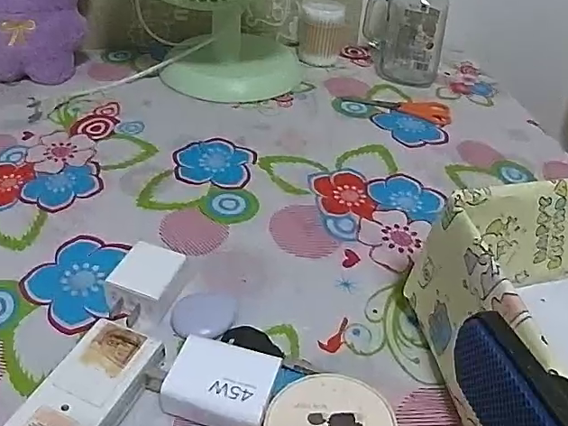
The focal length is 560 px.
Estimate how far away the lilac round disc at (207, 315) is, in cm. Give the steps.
True span ≈ 4.2 cm
Edges: (171, 315), (236, 315)
Span in the image = 236 − 171 = 65 px
Distance = focal length × true span / span in the image = 560 × 4.2 / 65 = 36.2 cm
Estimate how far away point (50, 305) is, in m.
0.351
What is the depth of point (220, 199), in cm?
45.7
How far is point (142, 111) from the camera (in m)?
0.586
